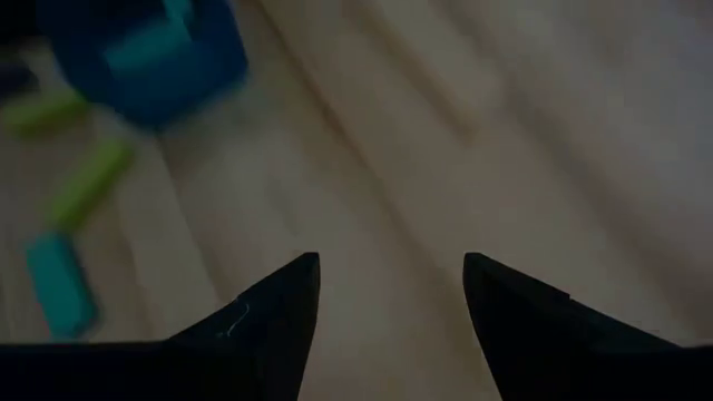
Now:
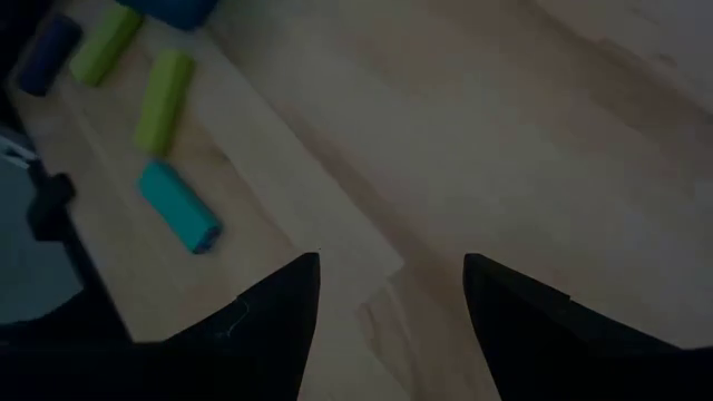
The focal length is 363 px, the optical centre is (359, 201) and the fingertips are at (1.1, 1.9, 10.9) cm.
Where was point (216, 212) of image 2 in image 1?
[96, 295]
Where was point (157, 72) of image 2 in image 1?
[95, 155]
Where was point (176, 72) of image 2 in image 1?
[115, 160]
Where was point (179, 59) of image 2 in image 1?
[123, 150]
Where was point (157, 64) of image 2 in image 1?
[100, 144]
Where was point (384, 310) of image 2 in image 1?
out of view
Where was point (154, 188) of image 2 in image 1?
[40, 261]
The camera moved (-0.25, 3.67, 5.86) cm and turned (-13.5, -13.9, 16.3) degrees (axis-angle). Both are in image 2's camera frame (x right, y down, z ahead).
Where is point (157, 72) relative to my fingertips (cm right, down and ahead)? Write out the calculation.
Same point in image 1: (95, 155)
Lens distortion: small
With the camera's turn undone = (95, 155) rotated by (13.5, 13.9, -16.3) degrees = (192, 136)
Parallax in y = 136 - 72 = 64 px
Pixels from centre = 136 - 201 = -65 px
Depth = (focal length * move down - pixels from centre * move ahead) / parallax = (363 * 3.67 - (-65) * 5.86) / 64 = (1332.21 - (-380.9)) / 64 = 1713.11 / 64 = 26.8 cm
Right of the camera: about -15.1 cm
Down from the camera: about -9.6 cm
From the fingertips = (right, down, depth) - fingertips = (-15.1, -9.6, 26.8) - (1.1, 1.9, 10.9) = (-16.2, -11.5, 15.9) cm
If I closed now, would that point be between the fingertips? no
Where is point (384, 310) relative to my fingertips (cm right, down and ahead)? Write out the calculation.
Same point in image 1: out of view, so can't triangulate
Estimated depth: about 19.5 cm
Right of the camera = (x - centre x) * depth / focal length = (384 - 359) * 19.5 / 363 = 1.3 cm
Down from the camera = (y - centre y) * depth / focal length = (310 - 201) * 19.5 / 363 = 5.9 cm
From the fingertips = (right, down, depth) - fingertips = (1.3, 5.9, 19.5) - (1.1, 1.9, 10.9) = (0.2, 4.0, 8.6) cm
If I closed now, would that point be between the fingertips? no
